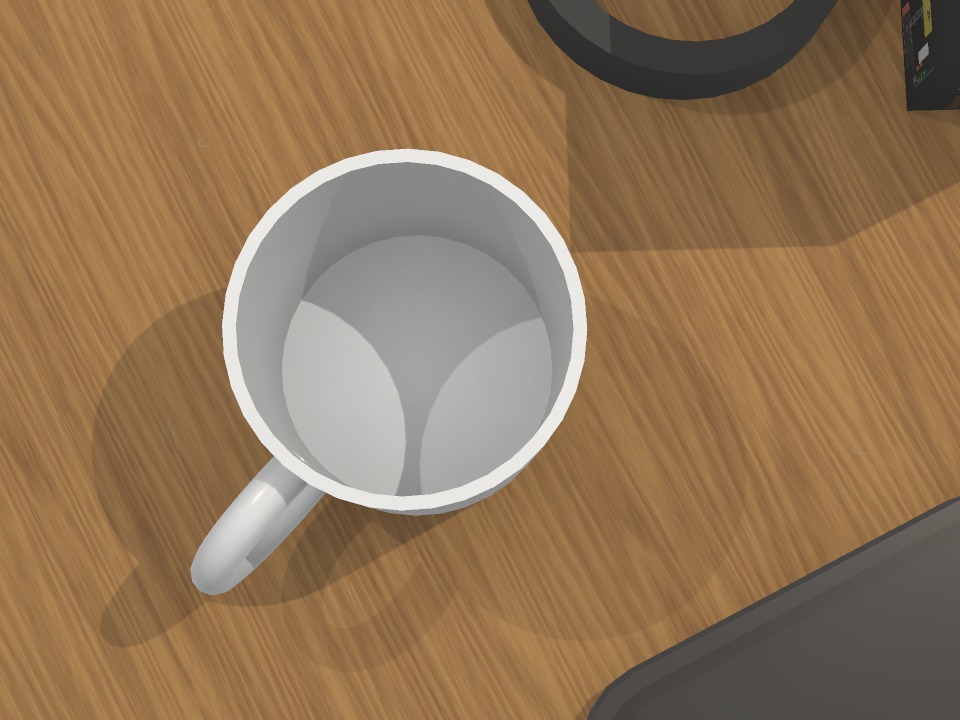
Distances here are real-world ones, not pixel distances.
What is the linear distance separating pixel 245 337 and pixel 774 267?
15.6 cm

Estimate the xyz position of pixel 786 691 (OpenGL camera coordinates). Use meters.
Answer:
(0.082, -0.088, -0.404)

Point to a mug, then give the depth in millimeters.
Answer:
(393, 346), 413 millimeters

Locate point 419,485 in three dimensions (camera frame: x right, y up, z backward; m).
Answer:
(-0.016, -0.034, -0.408)

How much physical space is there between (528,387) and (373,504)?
0.096 meters

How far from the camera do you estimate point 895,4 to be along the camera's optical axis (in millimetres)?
429

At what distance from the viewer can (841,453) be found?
41.4 cm

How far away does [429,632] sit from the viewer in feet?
1.338

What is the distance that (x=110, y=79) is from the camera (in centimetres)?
42.5

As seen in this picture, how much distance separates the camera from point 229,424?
41.4 cm

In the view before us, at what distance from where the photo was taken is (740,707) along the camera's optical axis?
403mm

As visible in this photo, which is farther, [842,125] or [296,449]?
[842,125]

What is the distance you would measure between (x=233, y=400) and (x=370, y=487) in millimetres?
45

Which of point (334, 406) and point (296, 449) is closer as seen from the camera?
point (296, 449)

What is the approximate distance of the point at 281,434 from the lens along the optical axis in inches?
13.84

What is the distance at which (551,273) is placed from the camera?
0.353 meters

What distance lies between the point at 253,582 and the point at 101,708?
52mm
